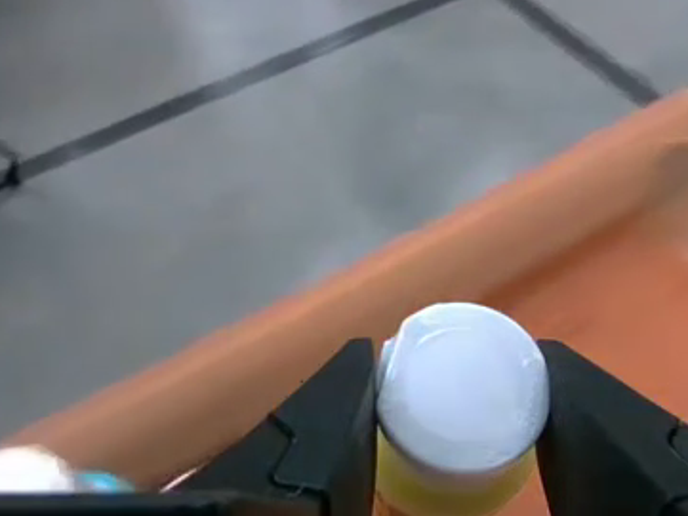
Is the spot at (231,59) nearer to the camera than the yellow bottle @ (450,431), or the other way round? yellow bottle @ (450,431)
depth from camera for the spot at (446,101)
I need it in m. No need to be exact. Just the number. 1.6
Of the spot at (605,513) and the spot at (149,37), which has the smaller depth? spot at (605,513)
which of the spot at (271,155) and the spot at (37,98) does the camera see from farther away spot at (37,98)
